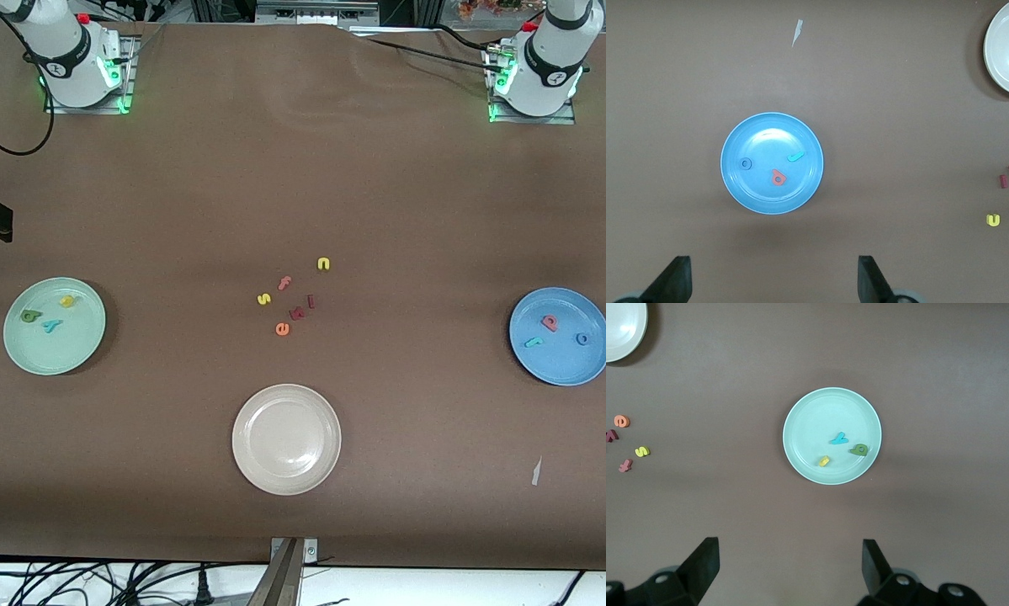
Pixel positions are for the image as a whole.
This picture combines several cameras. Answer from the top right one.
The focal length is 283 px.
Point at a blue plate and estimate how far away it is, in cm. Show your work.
Pixel: (765, 133)
Edge pixels: (720, 163), (823, 163)
Size in pixels = 823 - 720 = 103 px
Actual size ≈ 19.6 cm
Distance from the camera = focal length · actual size / size in pixels = 283 · 19.6 / 103 = 53.9 cm
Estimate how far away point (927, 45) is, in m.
0.559
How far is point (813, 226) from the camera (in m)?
0.576
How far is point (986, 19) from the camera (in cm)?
55.9
